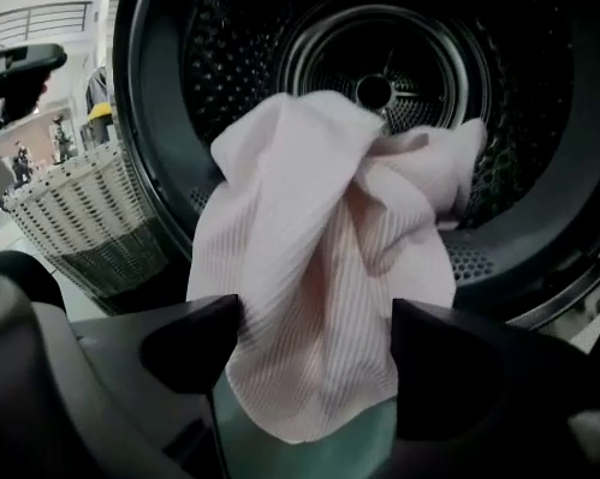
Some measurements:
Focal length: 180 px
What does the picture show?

A gripper holds a pale pink ribbed cloth in front of the open drum of a laundry machine, with a woven basket to the left.

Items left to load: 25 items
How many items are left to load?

There are 25 items left to load.

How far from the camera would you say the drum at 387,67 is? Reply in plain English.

The camera depth at the drum at 387,67 is 28.0 centimetres.

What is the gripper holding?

It is holding a pale pink ribbed cloth.

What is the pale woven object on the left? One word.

Basket

